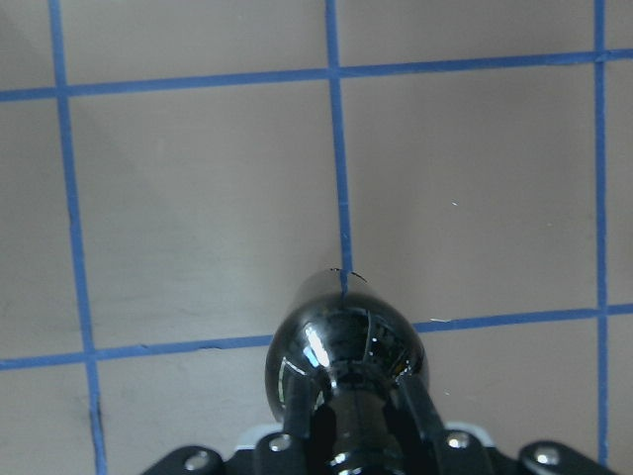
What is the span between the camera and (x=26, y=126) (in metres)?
0.400

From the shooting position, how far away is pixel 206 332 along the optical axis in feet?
1.382

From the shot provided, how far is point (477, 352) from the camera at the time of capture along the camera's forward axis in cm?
43.3

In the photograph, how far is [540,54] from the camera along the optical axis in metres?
0.412

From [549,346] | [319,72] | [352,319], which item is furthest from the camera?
[549,346]

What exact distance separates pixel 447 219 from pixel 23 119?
0.388 m

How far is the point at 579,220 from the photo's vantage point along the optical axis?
42.7 centimetres

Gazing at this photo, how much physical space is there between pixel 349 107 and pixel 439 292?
0.189 meters

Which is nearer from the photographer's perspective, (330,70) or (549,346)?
(330,70)

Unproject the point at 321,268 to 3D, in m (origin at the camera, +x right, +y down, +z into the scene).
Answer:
(0.001, 0.030, 0.421)

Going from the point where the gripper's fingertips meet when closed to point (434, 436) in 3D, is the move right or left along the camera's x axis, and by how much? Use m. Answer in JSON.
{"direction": "right", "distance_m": 0.017}

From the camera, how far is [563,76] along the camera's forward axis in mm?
416

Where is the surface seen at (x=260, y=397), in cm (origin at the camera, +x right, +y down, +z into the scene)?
(-5.6, 15.0, 42.8)

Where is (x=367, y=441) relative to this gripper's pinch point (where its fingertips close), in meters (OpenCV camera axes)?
(0.000, -0.005, -0.042)

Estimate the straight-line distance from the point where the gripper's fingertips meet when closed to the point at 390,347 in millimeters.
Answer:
29

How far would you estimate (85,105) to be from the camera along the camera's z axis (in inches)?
15.79

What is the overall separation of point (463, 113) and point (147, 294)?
0.331 m

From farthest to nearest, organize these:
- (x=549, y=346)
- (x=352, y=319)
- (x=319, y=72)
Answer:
(x=549, y=346) → (x=319, y=72) → (x=352, y=319)

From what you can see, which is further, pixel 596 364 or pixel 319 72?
pixel 596 364

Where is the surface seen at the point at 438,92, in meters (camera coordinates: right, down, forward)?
(0.106, -0.130, 0.413)

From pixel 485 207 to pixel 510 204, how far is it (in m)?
0.024

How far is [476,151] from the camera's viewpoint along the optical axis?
0.419 m

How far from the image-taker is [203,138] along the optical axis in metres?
0.408

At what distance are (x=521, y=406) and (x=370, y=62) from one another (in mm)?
353

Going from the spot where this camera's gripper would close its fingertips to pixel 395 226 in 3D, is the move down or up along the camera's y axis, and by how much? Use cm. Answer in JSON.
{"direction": "up", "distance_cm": 6.8}

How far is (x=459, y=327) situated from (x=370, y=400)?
311 millimetres
